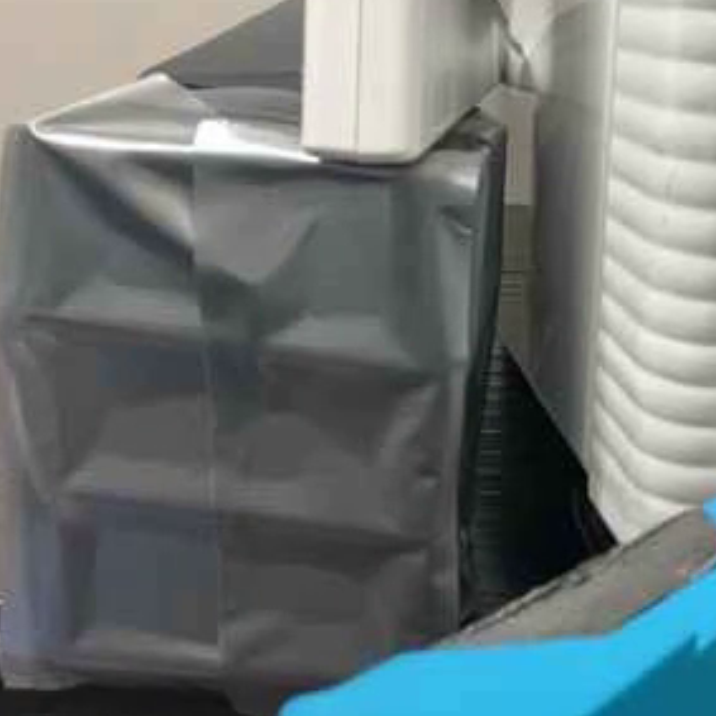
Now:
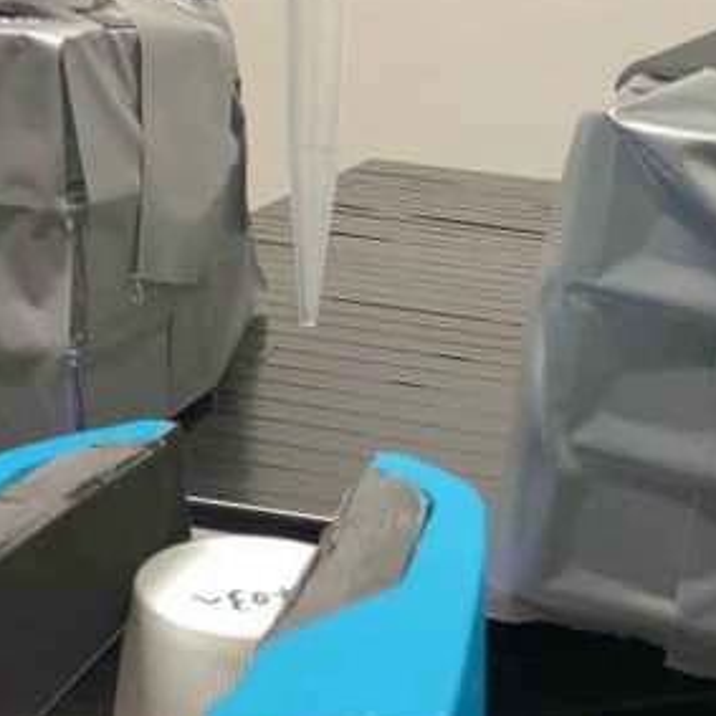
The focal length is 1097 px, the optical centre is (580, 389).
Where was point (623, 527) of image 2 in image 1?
[146, 574]
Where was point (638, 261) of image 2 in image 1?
[96, 287]
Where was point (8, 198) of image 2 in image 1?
out of view
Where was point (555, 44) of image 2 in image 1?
hidden
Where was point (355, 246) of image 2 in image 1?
hidden
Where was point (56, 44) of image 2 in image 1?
out of view
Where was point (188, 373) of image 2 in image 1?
out of view
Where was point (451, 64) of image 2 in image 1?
hidden
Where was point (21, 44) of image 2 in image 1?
out of view
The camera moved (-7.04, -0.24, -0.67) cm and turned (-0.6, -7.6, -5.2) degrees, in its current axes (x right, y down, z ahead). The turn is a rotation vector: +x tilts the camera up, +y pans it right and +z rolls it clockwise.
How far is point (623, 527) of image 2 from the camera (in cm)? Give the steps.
Same point in image 1: (146, 574)
Lens distortion: small
Without the rotation = (146, 574) rotated by (0.6, 7.6, 5.2) degrees = (294, 523)
Parallax in x = 294 - 623 = -329 px
Pixels from centre = 294 - 580 = -286 px
Depth = (focal length * move right - pixels from centre * move ahead) / parallax = (1097 * (-7.04) - (-286) * (-0.67)) / (-329) = (-7722.88 - 191.62) / (-329) = -7914.5 / (-329) = 24.1 cm
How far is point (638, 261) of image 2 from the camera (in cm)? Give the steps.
Same point in image 1: (96, 287)
Lens distortion: small
Without the rotation = (96, 287) rotated by (0.6, 7.6, 5.2) degrees = (272, 245)
Parallax in x = 272 - 638 = -366 px
Pixels from centre = 272 - 580 = -308 px
Depth = (focal length * move right - pixels from centre * move ahead) / parallax = (1097 * (-7.04) - (-308) * (-0.67)) / (-366) = (-7722.88 - 206.36) / (-366) = -7929.24 / (-366) = 21.7 cm
